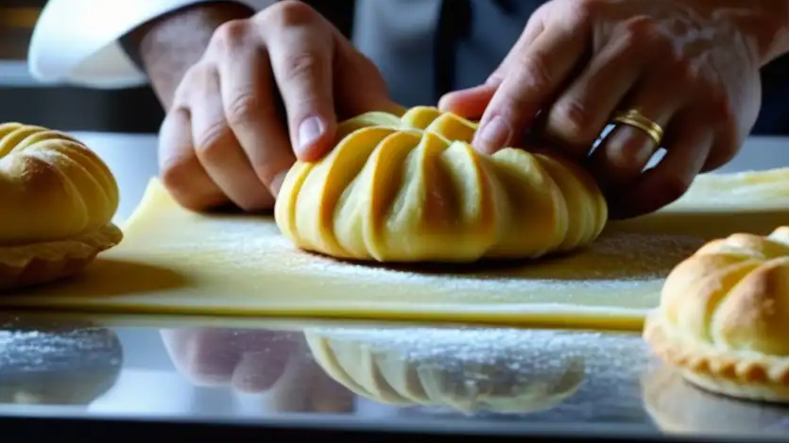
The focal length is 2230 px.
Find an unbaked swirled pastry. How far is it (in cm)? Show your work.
Pixel: (435, 195)
Opposite edges: (281, 188), (606, 206)
Size in pixels = sqrt((606 - 281)^2 + (206 - 188)^2) = 325 px
Real size ≈ 14.0 cm
Depth = focal length * real size / size in pixels = 2230 * 14.0 / 325 = 96.1 cm
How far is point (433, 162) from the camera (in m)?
0.963
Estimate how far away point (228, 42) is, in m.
1.071
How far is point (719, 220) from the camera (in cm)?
103.7
